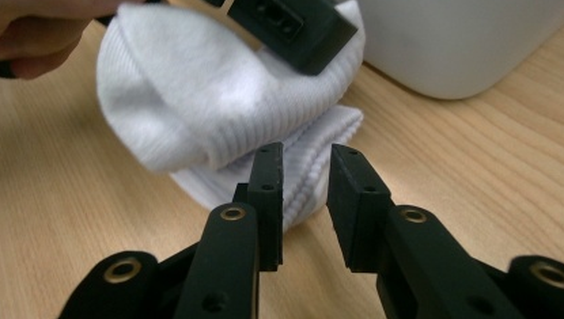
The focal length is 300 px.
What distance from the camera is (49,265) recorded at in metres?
0.132

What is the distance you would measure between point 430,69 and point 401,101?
23 millimetres

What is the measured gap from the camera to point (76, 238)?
138 millimetres

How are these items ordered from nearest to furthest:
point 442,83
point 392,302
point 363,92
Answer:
point 392,302 → point 442,83 → point 363,92

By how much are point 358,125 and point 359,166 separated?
7.1 cm

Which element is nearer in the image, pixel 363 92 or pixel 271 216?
pixel 271 216

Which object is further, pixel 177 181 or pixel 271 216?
pixel 177 181

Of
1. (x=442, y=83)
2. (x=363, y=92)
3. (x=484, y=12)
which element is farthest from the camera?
(x=363, y=92)

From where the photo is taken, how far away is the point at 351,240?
76mm

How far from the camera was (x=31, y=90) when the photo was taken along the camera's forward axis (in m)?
0.191

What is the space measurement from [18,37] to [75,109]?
0.077 metres

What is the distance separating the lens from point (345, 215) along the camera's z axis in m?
0.080

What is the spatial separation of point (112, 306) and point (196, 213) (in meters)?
0.088

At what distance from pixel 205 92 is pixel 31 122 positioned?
140mm

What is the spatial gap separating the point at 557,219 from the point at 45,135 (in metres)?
0.260

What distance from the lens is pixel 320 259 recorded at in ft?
0.405

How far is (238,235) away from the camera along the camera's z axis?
62 mm

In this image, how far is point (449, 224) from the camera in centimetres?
12.5

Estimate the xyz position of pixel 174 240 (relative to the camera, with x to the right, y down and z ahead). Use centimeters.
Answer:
(-4.8, 3.7, 13.3)

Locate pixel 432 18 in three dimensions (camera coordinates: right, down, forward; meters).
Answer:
(0.063, -0.059, 0.121)

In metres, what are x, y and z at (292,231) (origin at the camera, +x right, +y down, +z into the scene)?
(0.005, 0.031, 0.125)

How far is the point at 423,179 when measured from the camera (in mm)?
137
